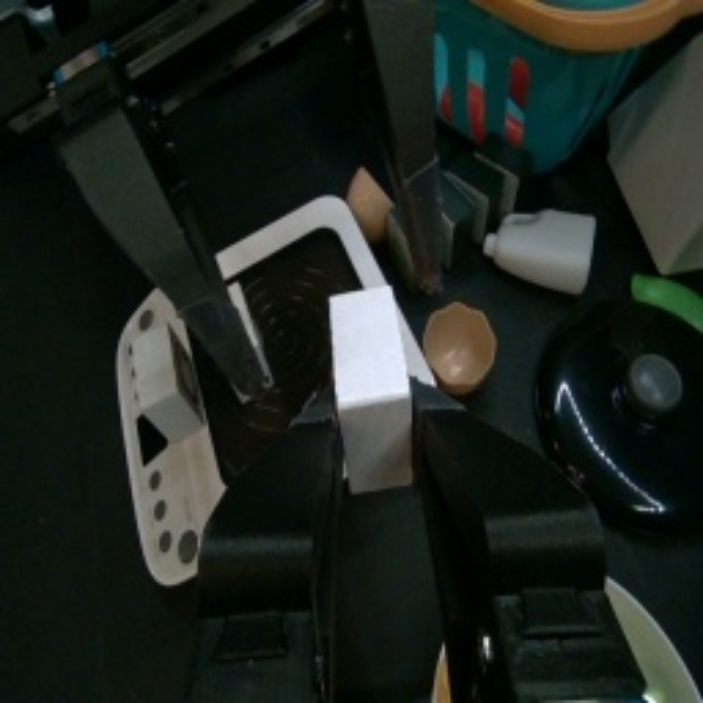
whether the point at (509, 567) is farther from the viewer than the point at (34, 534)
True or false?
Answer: false
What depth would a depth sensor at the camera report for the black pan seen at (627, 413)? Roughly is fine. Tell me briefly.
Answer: Maybe 27 centimetres.
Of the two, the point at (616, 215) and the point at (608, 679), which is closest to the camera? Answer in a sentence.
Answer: The point at (608, 679) is in front.
